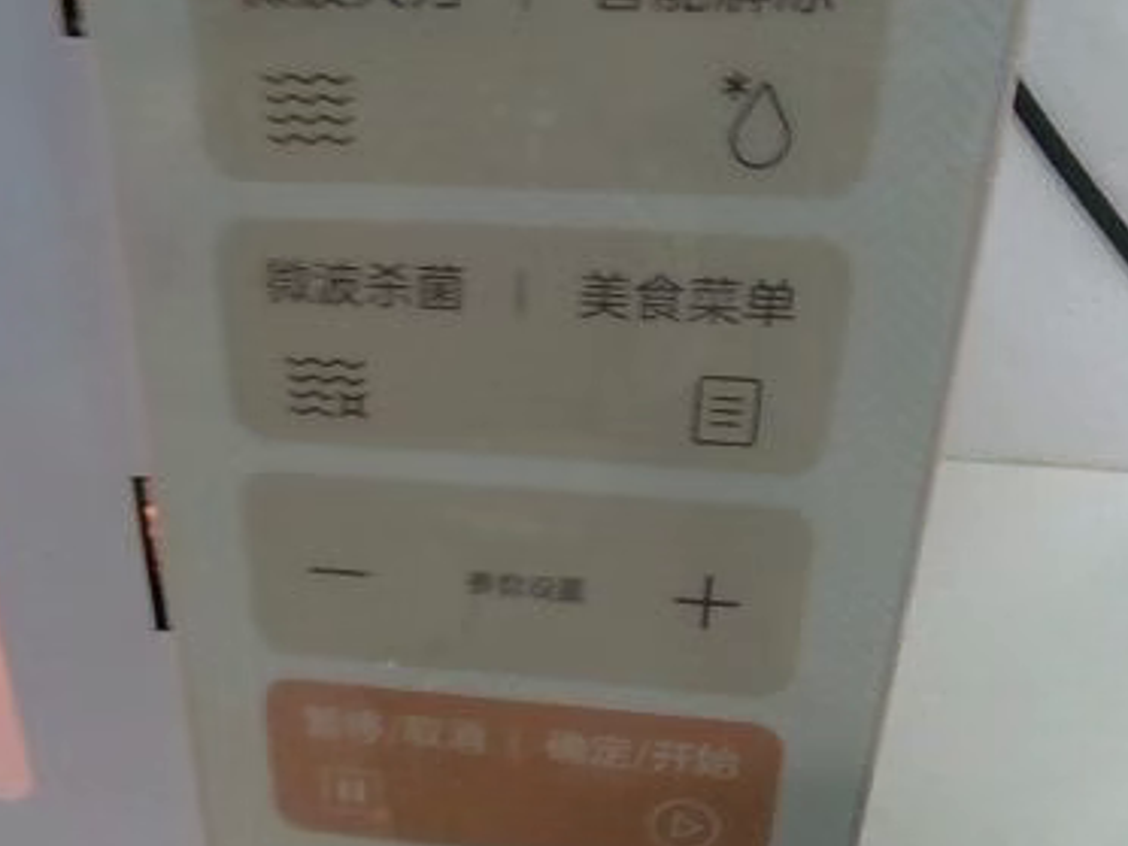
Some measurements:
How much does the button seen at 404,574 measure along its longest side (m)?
0.057
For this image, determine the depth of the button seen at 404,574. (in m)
0.125
